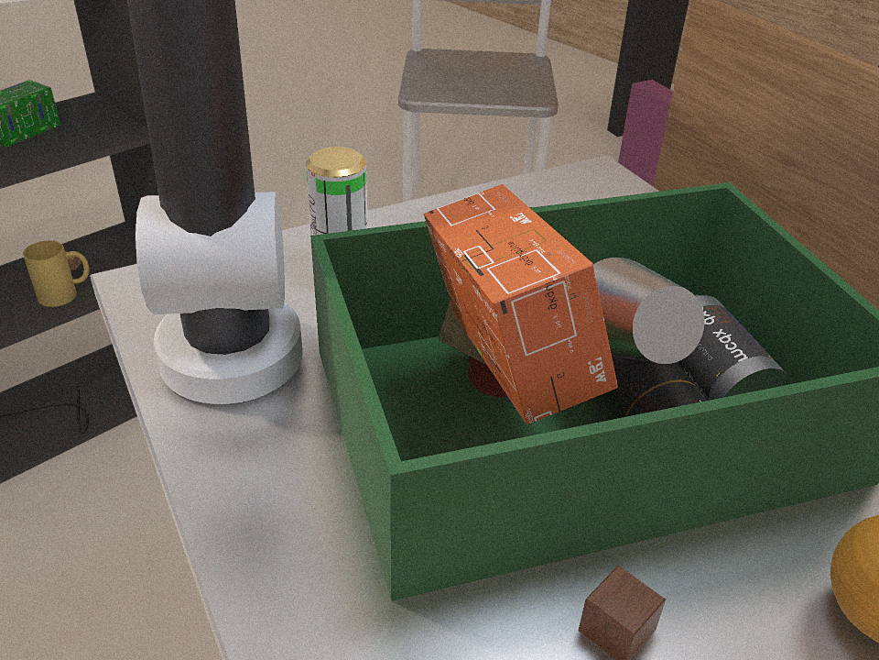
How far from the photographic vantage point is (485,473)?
49.2 centimetres

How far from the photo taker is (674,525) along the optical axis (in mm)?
587

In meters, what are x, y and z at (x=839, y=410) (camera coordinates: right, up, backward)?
(0.267, -0.053, -0.560)

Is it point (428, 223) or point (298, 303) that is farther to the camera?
point (298, 303)

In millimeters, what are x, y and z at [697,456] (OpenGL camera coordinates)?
(167, -82, -545)

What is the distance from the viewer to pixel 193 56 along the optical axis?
0.552 meters

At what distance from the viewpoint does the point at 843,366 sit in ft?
2.099

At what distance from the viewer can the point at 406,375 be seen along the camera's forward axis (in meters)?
0.713

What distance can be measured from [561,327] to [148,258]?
1.018ft

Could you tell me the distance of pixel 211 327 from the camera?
26.02 inches

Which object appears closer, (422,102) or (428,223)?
(428,223)

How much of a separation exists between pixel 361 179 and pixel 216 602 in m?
0.373

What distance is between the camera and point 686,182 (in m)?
1.092

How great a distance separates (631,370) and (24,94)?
55.23 inches

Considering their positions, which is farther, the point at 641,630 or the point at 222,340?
the point at 222,340

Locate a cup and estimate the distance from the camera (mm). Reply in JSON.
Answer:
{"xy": [646, 313], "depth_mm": 554}

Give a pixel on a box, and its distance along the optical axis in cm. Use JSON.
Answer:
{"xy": [524, 302], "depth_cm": 47.8}

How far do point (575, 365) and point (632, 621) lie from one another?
155mm

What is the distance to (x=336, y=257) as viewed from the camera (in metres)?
0.673
